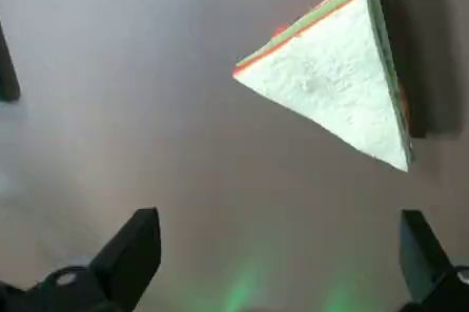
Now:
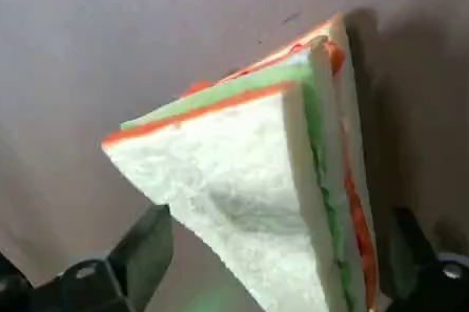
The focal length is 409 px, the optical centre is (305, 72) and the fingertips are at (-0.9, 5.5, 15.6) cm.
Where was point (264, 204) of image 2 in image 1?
[357, 62]
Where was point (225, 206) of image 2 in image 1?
[330, 77]
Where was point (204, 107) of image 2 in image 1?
[317, 18]
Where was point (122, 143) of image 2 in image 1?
[255, 63]
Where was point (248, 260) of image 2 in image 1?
[343, 113]
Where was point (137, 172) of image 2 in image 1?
[264, 82]
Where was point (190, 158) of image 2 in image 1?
[307, 53]
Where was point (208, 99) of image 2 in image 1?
[320, 13]
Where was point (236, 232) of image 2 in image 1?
[335, 96]
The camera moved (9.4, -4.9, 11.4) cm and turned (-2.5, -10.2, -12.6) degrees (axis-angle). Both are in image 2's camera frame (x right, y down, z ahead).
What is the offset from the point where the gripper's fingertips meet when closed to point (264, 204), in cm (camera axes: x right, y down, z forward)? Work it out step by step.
Match in image 1: (357, 62)
Lens distortion: small
Corrected for the turn = (357, 62) rotated by (2.5, 10.2, 12.6) degrees = (436, 64)
Disparity in x = 436 - 264 = 172 px
Pixels from centre = 436 - 305 = 131 px
Depth = (focal length * move right - pixels from centre * move ahead) / disparity = (409 * 9.4 - 131 * 11.4) / 172 = (3844.6 - 1493.4) / 172 = 2351.2 / 172 = 13.7 cm
Right of the camera = (x - centre x) * depth / focal length = (264 - 305) * 13.7 / 409 = -1.4 cm
Down from the camera = (y - centre y) * depth / focal length = (204 - 72) * 13.7 / 409 = 4.4 cm
Offset = (right, down, depth) - fingertips = (-1.4, 4.4, 13.7) - (-0.9, 5.5, 15.6) = (-0.5, -1.1, -1.9) cm
Between the fingers? maybe
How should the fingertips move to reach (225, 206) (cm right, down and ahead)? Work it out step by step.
Match in image 1: (330, 77)
Lens distortion: small
Corrected for the turn = (330, 77) rotated by (2.5, 10.2, 12.6) degrees = (404, 73)
Disparity in x = 404 - 225 = 179 px
Pixels from centre = 404 - 305 = 99 px
Depth = (focal length * move right - pixels from centre * move ahead) / disparity = (409 * 9.4 - 99 * 11.4) / 179 = (3844.6 - 1128.6) / 179 = 2716 / 179 = 15.2 cm
Right of the camera = (x - centre x) * depth / focal length = (225 - 305) * 15.2 / 409 = -3.0 cm
Down from the camera = (y - centre y) * depth / focal length = (206 - 72) * 15.2 / 409 = 5.0 cm
Offset = (right, down, depth) - fingertips = (-3.0, 5.0, 15.2) - (-0.9, 5.5, 15.6) = (-2.1, -0.5, -0.4) cm
Between the fingers? maybe
